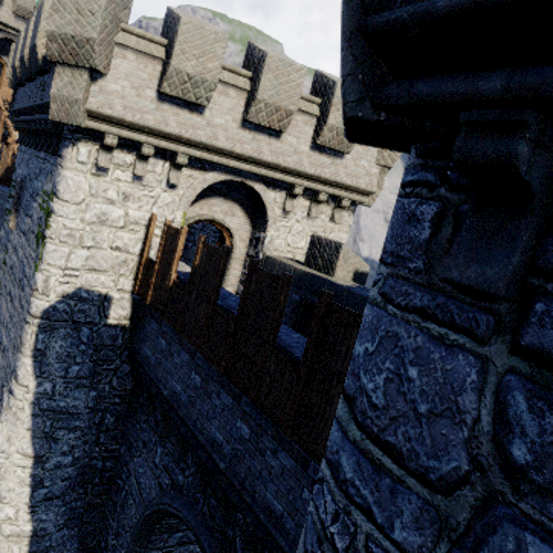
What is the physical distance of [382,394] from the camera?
315cm

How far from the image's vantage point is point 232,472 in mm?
8955

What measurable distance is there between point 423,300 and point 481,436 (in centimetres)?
73

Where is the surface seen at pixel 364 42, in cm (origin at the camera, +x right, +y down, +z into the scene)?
(50, -137, 284)

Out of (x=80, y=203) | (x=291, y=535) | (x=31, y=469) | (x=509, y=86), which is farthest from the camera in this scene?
(x=31, y=469)

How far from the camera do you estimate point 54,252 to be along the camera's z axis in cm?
1163

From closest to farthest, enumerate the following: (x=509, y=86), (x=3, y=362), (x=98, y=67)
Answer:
1. (x=509, y=86)
2. (x=98, y=67)
3. (x=3, y=362)

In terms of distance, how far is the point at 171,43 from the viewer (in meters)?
11.1

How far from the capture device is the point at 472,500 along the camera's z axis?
2.69 m

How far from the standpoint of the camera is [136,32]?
35.4 ft

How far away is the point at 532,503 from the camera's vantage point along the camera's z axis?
2.48 m

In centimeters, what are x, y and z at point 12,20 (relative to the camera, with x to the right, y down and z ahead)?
(-1840, -1797, 3014)

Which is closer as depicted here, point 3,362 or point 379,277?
point 379,277

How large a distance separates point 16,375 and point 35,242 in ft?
11.6

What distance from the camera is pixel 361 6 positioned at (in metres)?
2.82

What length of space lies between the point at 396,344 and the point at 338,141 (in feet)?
40.9

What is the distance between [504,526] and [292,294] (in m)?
11.4

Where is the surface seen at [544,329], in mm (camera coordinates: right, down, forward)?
(1184, 217, 2499)

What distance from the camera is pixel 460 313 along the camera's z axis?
2816mm

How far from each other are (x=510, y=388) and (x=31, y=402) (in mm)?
12528

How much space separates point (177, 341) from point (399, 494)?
8669 mm

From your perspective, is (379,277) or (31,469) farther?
(31,469)
